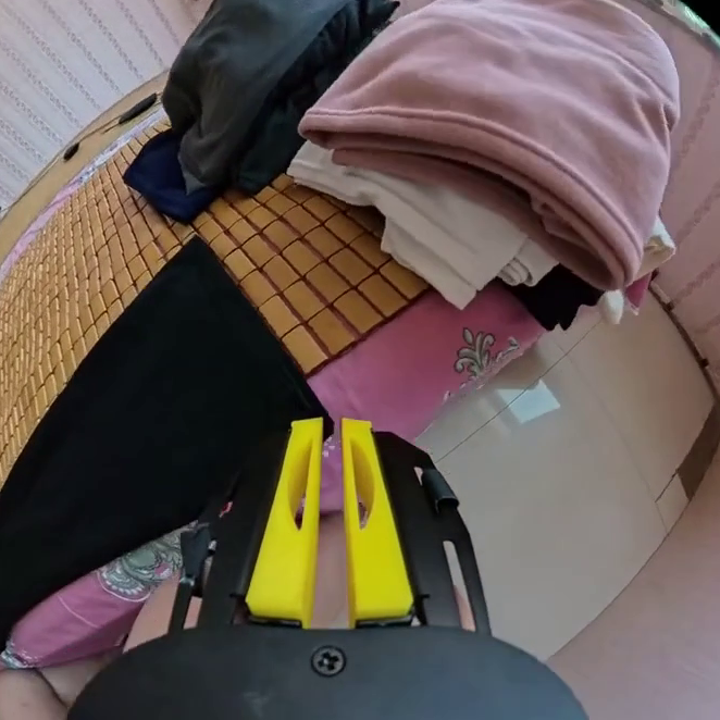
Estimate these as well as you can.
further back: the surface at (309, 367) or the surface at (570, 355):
the surface at (570, 355)
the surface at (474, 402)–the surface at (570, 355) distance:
388 mm
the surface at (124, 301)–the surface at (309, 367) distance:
299 mm
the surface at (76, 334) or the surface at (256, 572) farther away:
the surface at (76, 334)
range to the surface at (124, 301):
344 mm
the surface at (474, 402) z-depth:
869 mm
